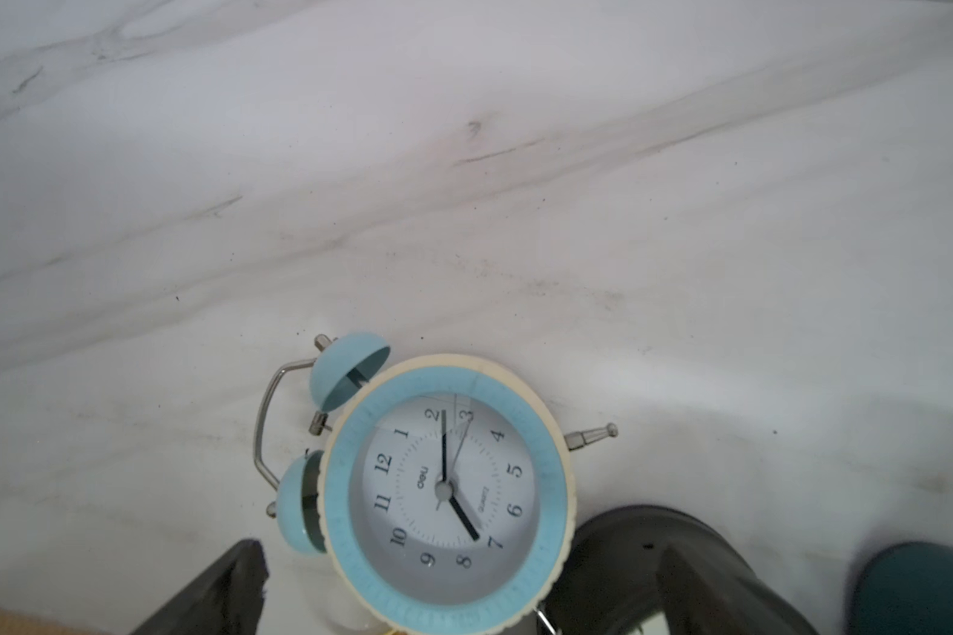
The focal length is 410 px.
> If the gripper visits the black alarm clock at (x=621, y=573) and then comes home, is the outward part of the trip rightward as seen from the wrist camera? Format: JSON
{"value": "yes"}
> If the image is given a quarter turn counterclockwise, would the light-blue twin-bell alarm clock at (x=445, y=491) end up above or below the black alarm clock at (x=621, y=573)? Format: JSON
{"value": "below"}
